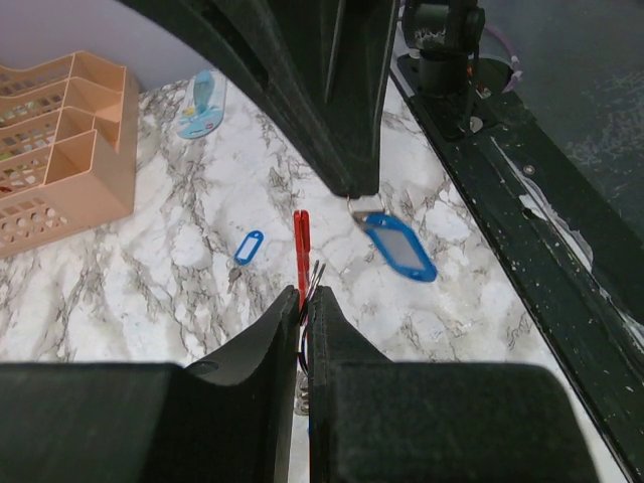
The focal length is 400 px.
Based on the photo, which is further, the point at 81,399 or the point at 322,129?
the point at 322,129

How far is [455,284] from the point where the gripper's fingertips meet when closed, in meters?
0.28

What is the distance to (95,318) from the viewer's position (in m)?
0.46

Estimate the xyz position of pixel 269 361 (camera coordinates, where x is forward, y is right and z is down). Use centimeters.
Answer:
(7.9, -1.1, 2.3)

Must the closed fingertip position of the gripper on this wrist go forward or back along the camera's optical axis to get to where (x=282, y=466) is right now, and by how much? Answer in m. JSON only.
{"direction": "back", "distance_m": 0.078}

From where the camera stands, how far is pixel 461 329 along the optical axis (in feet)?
1.22

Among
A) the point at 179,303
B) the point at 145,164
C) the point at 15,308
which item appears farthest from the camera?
the point at 145,164

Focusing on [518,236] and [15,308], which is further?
[15,308]

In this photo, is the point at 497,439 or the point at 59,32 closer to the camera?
the point at 497,439

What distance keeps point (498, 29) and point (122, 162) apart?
600 millimetres

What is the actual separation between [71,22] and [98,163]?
1.045 feet

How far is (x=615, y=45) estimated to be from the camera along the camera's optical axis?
21.00 inches

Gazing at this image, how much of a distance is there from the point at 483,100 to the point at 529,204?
17.7cm

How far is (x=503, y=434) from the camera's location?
3.0cm

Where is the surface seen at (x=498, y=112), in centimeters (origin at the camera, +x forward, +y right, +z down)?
(50.8, 22.4, -17.5)

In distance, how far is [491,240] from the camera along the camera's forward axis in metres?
0.42

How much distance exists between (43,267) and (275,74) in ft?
1.78

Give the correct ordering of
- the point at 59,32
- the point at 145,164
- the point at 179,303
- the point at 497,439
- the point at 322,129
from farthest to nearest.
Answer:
the point at 59,32 > the point at 145,164 > the point at 179,303 > the point at 322,129 > the point at 497,439

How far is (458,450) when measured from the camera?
29mm

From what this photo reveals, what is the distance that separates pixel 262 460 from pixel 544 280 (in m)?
0.39

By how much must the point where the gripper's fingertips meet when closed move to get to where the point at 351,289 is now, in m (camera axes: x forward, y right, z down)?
(0.268, 0.035, 0.026)

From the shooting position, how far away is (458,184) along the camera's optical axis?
1.553ft

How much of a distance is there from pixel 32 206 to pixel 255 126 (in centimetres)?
31.2

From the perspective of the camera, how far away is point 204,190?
54.3cm

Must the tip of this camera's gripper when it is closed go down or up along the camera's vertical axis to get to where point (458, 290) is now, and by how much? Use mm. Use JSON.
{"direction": "down", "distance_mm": 25}

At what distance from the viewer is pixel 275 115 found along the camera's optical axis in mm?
142

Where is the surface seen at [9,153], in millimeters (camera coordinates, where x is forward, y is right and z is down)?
(604, -489, -144)
